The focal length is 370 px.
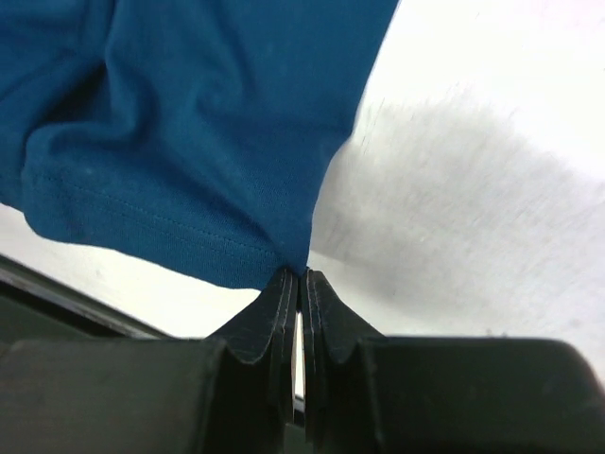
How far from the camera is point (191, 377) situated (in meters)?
0.031

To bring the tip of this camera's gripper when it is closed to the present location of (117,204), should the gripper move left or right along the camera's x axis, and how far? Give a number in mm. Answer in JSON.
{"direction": "left", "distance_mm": 74}

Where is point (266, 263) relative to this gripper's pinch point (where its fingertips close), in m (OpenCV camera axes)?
(-0.011, -0.003, 0.003)

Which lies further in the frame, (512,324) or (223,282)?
(512,324)

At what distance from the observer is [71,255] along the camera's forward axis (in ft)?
0.724

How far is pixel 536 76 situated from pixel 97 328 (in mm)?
275

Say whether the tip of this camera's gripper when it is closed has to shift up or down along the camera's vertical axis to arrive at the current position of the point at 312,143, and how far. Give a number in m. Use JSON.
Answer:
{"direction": "up", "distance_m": 0.055}

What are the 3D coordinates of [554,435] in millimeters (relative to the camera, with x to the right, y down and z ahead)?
(19, 16, 28)

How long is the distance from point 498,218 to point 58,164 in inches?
7.74

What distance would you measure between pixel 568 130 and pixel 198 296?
0.202 meters

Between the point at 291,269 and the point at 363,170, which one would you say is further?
the point at 363,170

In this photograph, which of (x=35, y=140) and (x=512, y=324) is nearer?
(x=35, y=140)

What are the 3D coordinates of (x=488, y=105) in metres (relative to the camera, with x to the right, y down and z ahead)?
(0.081, -0.052, 0.160)

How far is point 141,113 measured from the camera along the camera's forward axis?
0.163 metres

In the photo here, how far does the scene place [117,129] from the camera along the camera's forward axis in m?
0.161

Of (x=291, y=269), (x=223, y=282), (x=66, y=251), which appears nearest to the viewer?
(x=291, y=269)

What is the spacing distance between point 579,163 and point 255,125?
144 millimetres

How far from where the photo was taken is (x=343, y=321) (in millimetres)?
89

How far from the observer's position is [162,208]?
0.153 meters

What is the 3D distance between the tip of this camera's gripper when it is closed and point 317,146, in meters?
0.057

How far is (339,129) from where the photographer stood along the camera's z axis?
0.170m

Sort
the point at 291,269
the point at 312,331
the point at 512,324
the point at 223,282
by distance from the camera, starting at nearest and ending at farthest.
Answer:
the point at 312,331, the point at 291,269, the point at 223,282, the point at 512,324

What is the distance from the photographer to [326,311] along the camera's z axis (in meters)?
0.095

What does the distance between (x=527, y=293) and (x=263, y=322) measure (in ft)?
0.513

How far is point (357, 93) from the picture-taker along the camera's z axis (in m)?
0.165

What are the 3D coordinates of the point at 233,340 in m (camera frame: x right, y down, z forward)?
(-0.014, 0.024, 0.076)

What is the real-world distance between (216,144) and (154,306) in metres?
0.119
